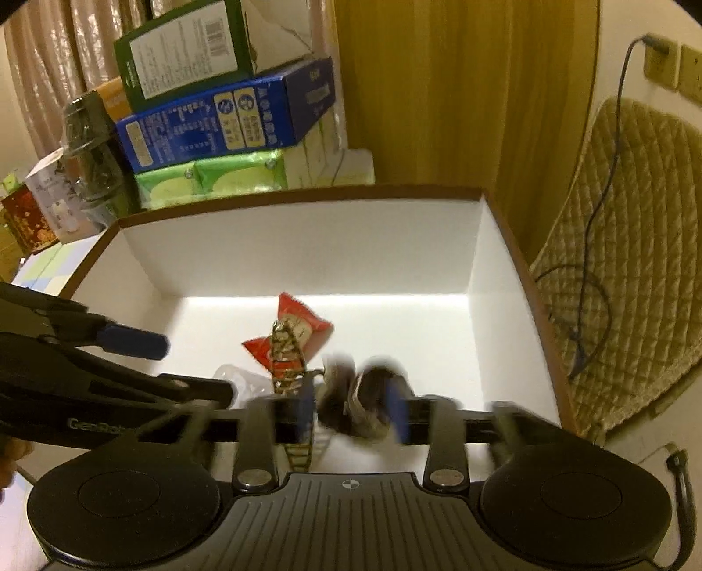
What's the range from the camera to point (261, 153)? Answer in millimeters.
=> around 362 mm
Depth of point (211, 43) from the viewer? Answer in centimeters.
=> around 26.0 cm
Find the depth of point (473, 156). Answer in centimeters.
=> around 56.7 cm
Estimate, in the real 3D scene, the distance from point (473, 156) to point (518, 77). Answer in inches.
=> around 7.5 in
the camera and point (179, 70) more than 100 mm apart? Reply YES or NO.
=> YES
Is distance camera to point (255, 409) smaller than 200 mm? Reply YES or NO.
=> YES
